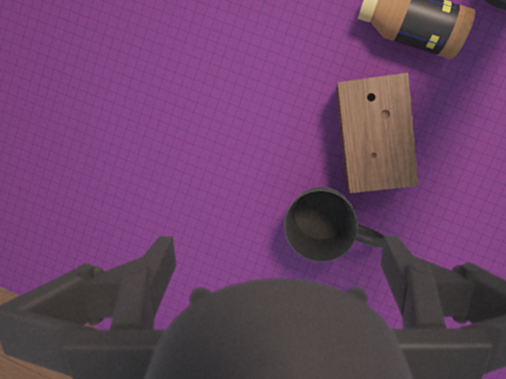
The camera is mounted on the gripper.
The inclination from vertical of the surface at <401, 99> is 90°.
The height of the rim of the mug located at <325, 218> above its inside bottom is 0.064 meters.
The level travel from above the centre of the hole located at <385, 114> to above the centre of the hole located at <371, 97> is 0.022 meters.
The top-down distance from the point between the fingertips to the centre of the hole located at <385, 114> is 0.098 meters.
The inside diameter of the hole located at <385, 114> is 0.009 meters.
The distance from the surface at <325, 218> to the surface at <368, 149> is 0.107 meters.
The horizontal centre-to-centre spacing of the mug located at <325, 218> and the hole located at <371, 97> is 0.136 meters.
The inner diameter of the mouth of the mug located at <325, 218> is 0.071 meters.
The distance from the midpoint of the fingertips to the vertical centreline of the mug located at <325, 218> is 0.052 meters.
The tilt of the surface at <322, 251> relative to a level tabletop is 86°.
